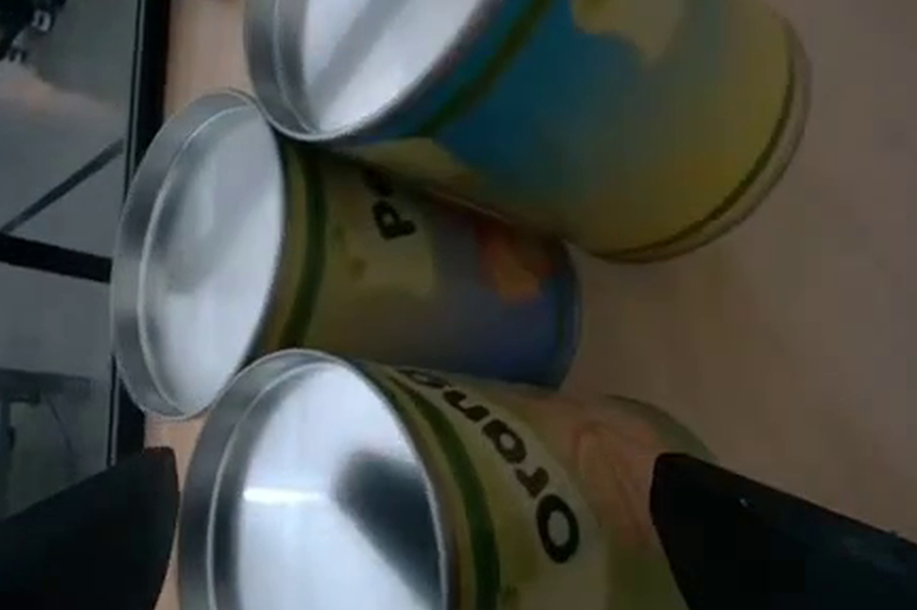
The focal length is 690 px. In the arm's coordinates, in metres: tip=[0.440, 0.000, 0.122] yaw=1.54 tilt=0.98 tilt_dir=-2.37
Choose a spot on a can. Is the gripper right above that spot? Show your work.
Can: pixel (587, 102)
Spot straight below the gripper: (432, 489)
Offset right in the image ≈ 0.028 m
Offset up in the image ≈ 0.062 m
Image right, in the arm's axes = (cos(yaw), sin(yaw)) = (cos(1.54), sin(1.54)) = (0.031, 1.000)
Image up, in the arm's axes = (-sin(yaw), cos(yaw)) = (-1.000, 0.031)
Move = offset right · image right + offset up · image up = 0.028 · (0.031, 1.000) + 0.062 · (-1.000, 0.031) = (-0.061, 0.030) m
New position = tip + move = (0.440, 0.000) + (-0.061, 0.030) = (0.379, 0.030) m
Length of the move = √((-0.061)² + 0.030²) = 0.068 m
Lined up (within 0.02 m)? 0.068 ≥ 0.02, so no
